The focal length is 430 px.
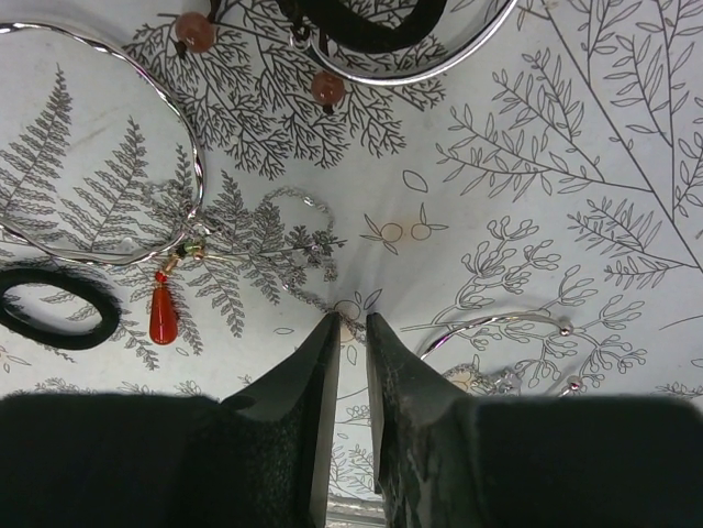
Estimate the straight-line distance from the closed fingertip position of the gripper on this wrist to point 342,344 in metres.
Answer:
0.013

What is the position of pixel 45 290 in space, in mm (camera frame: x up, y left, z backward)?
(-7, 100, -137)

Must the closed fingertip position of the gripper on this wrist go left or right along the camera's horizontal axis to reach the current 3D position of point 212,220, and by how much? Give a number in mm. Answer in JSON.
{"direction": "left", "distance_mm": 41}

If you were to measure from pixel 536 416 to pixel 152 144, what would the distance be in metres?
0.113

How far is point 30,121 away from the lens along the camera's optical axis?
0.108 m

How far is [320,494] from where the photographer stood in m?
0.083

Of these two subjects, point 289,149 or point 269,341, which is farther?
point 269,341

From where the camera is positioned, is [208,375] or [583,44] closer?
[583,44]

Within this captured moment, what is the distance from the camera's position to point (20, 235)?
0.123 meters

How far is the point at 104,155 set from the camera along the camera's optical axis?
11.3cm

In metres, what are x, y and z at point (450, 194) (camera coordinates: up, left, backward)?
(0.022, -0.028, -0.125)

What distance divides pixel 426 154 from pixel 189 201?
0.068m

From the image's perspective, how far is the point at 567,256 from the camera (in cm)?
14.0

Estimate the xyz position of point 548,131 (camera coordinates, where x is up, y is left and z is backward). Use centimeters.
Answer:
(3.7, -5.2, -11.6)

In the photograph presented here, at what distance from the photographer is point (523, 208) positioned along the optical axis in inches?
5.08

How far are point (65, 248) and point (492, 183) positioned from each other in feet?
0.424

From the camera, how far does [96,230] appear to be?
12.6 centimetres

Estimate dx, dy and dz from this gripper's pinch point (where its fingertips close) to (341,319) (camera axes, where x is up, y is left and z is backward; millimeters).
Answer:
(1, 4, -1)

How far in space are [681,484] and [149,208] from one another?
0.420ft

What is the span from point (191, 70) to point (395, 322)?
0.099 meters

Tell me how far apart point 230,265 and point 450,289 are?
73 mm

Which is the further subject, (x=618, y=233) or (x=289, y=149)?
(x=618, y=233)

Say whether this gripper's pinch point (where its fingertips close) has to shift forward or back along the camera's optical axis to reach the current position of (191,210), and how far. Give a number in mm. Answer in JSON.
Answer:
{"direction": "back", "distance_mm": 26}

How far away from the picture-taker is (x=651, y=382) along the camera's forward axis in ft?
0.590

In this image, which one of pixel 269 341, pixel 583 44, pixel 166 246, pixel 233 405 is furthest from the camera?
pixel 269 341

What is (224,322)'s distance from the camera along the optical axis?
0.149 m

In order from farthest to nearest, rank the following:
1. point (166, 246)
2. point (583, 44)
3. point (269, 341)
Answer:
point (269, 341), point (166, 246), point (583, 44)
